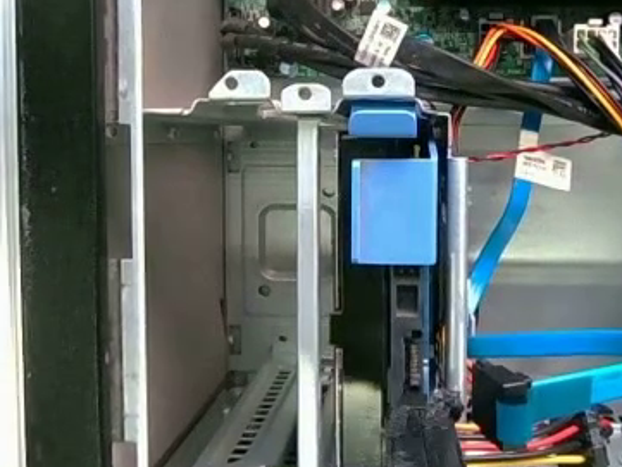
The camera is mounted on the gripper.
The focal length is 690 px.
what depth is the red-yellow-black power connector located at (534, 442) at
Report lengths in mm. Around 172 mm.
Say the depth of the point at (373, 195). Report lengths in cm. The camera is 16.6 cm from the point at (373, 195).
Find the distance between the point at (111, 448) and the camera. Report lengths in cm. 17.2 cm or so.
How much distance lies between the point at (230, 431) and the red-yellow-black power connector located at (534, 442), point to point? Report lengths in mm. About 121 mm apart.
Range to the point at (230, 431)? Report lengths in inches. Its depth is about 10.1 in.
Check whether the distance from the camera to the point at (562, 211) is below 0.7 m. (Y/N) Y
